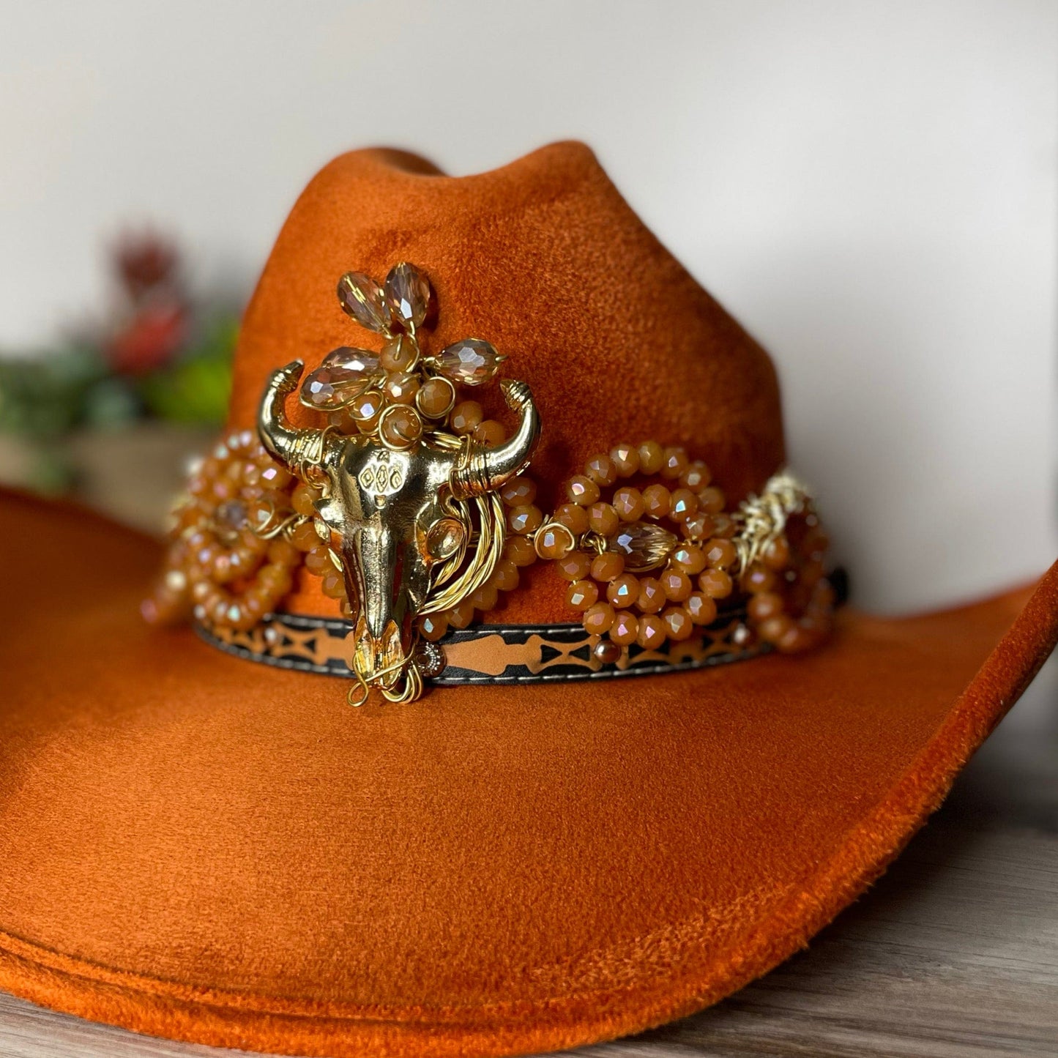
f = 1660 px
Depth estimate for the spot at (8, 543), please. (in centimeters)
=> 56.1 cm
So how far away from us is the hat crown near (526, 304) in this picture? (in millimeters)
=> 424 mm
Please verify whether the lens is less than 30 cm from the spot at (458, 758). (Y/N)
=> N
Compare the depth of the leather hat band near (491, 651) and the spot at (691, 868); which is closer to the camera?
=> the spot at (691, 868)
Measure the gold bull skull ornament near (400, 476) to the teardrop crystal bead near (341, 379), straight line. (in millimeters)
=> 29 mm
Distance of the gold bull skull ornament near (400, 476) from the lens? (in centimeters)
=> 40.8 cm
